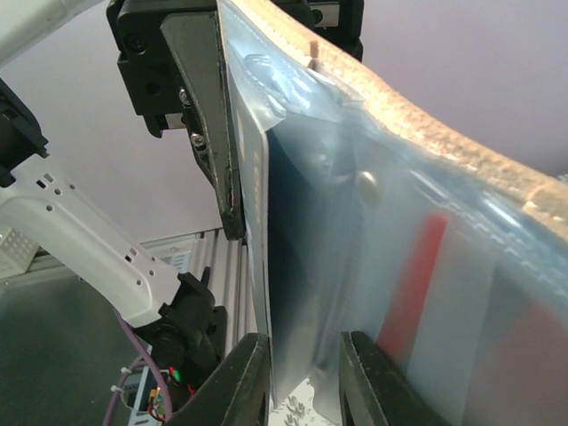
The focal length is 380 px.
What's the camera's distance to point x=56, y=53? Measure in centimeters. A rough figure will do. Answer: approx. 58 cm
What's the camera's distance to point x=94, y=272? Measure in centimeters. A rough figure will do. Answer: approx. 38 cm
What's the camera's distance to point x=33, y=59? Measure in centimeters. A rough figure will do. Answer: approx. 58 cm
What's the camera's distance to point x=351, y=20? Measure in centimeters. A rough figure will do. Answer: approx. 16 cm
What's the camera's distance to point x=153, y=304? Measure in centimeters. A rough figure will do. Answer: approx. 40 cm
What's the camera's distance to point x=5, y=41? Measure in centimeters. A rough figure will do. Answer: approx. 26 cm
